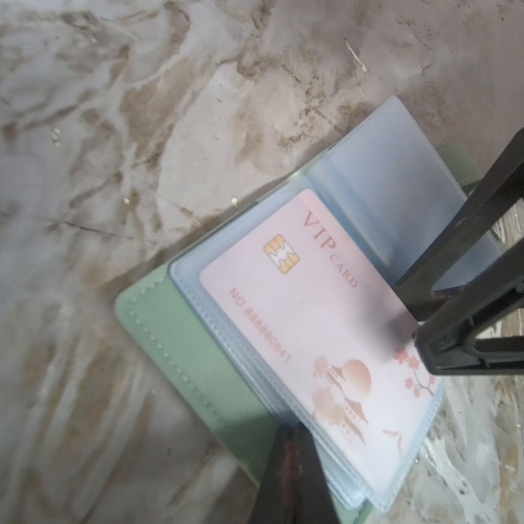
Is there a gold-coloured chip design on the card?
Yes, the card has a gold-coloured chip design on it.
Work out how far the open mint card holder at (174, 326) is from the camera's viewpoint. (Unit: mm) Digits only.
90
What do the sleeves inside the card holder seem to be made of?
The sleeves seem to be made of clear, flexible plastic.
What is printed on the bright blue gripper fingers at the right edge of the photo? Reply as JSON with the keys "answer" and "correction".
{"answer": null, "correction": "The gripper fingers are black, not bright blue, and no printing can be seen on them."}
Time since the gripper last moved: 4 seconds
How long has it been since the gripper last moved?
It has been 4 seconds since the gripper last moved.
